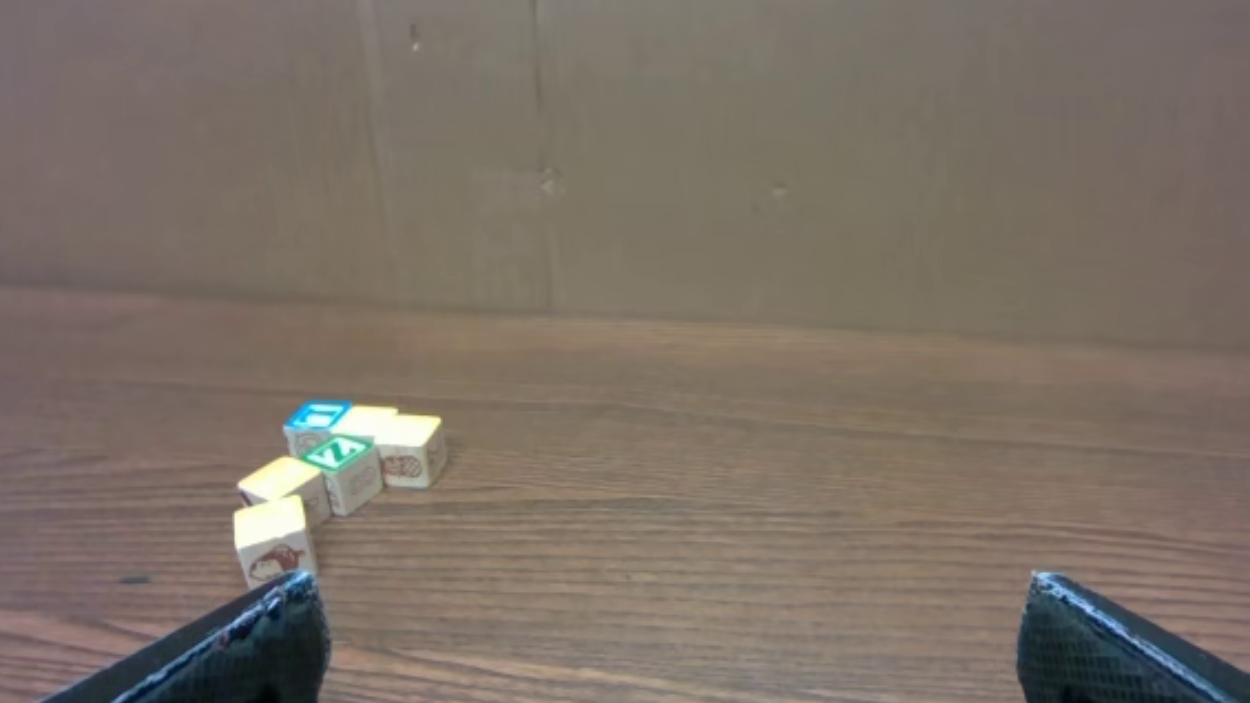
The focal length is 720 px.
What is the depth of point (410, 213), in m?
0.626
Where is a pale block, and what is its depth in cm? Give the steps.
Position in the image: (288, 476)
Opposite edges: (251, 475), (329, 501)
Size in pixels = √((329 - 251)² + (501 - 475)²) = 82 px
Actual size ≈ 4.1 cm
Distance from the camera = focal length × actual size / size in pixels = 720 × 4.1 / 82 = 36.0 cm
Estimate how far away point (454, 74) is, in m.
0.570
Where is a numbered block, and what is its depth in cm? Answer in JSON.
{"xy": [268, 531], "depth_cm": 33.5}
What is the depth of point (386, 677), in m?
0.298
